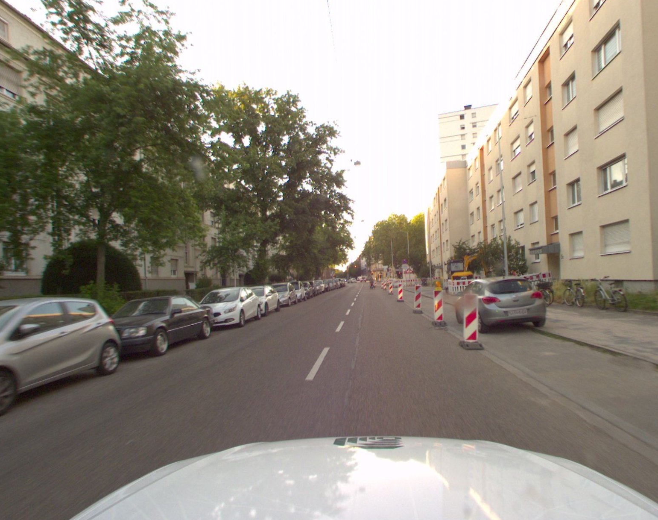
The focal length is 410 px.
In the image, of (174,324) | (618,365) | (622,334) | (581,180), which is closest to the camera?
(618,365)

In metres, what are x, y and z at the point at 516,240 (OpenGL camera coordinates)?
(15.14, 1.53, -32.28)

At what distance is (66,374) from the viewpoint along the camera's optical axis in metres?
6.76

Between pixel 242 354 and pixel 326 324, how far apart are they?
18.5 feet

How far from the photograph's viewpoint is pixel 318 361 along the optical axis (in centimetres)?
779

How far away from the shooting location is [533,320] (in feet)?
32.6

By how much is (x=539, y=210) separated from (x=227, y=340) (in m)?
23.5

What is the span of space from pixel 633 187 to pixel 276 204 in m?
26.4

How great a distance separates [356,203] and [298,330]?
29077 mm

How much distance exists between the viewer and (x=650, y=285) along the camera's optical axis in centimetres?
1520

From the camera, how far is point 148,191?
15.0 meters

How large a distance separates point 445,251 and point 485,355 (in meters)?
51.0

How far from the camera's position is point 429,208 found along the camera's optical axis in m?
78.7

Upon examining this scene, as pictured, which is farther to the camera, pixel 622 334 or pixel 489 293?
pixel 489 293

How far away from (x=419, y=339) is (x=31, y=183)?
13373 millimetres

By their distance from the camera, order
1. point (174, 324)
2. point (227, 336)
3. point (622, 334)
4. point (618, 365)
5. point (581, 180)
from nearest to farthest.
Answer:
point (618, 365) < point (622, 334) < point (174, 324) < point (227, 336) < point (581, 180)

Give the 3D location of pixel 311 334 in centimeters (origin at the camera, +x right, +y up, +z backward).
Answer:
(-43, -210, -1177)

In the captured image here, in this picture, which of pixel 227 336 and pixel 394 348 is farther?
pixel 227 336

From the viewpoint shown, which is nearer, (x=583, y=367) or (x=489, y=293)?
(x=583, y=367)

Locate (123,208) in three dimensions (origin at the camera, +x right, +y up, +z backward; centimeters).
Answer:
(-746, 182, -1600)

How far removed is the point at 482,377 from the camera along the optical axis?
6.14 m

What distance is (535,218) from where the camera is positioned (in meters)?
28.1

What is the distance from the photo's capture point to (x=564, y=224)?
75.1 ft
